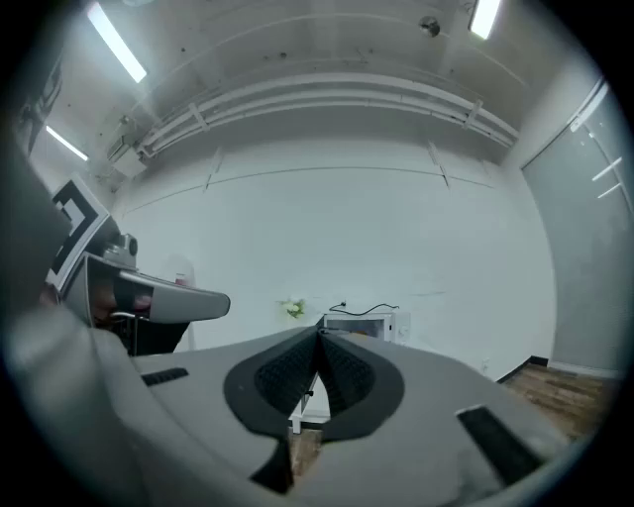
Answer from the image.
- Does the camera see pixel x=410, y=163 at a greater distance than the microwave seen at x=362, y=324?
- yes
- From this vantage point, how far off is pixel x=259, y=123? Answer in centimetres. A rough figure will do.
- Maybe 167 centimetres.
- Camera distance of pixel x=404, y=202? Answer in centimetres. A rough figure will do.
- Close to 116 centimetres.
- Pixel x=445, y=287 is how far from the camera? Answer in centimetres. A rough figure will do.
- Approximately 95 centimetres.
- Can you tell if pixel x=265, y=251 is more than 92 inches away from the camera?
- no
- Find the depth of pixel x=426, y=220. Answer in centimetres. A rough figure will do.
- 110 centimetres from the camera.
